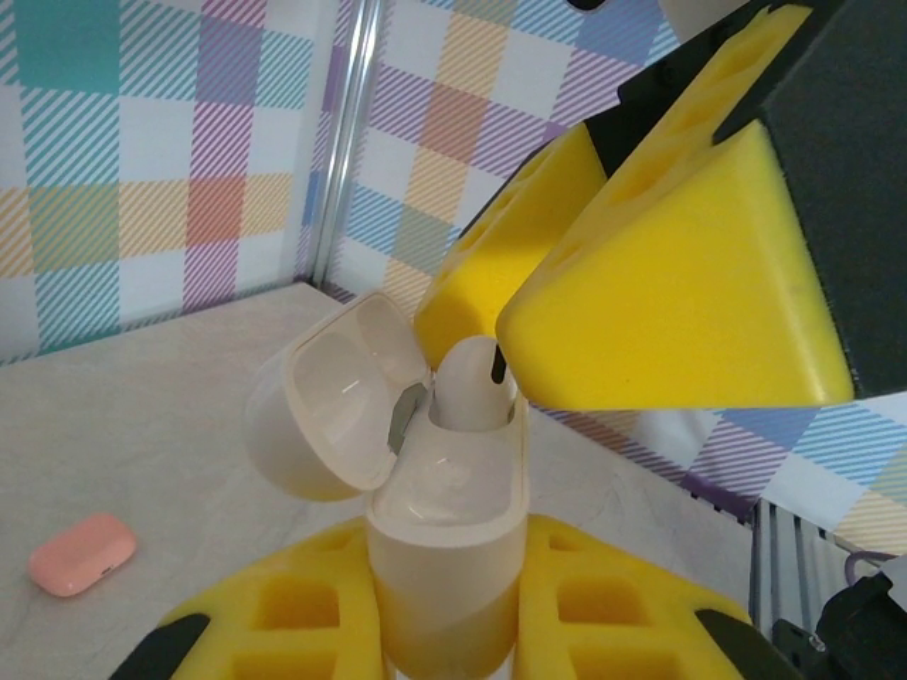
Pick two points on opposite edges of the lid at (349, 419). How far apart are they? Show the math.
True span: about 2.2 cm
Edge pixels: (296, 339), (387, 476)
Apparent span = sqrt((387 - 296)^2 + (476 - 339)^2) = 164 px
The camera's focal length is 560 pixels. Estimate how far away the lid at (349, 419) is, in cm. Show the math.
Depth = focal length * true span / apparent span = 560 * 2.2 / 164 = 7.5 cm
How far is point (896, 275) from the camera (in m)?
0.061
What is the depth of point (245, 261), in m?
0.799
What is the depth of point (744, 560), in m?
0.596
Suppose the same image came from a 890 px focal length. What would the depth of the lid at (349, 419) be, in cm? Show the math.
Depth = focal length * true span / apparent span = 890 * 2.2 / 164 = 11.9 cm
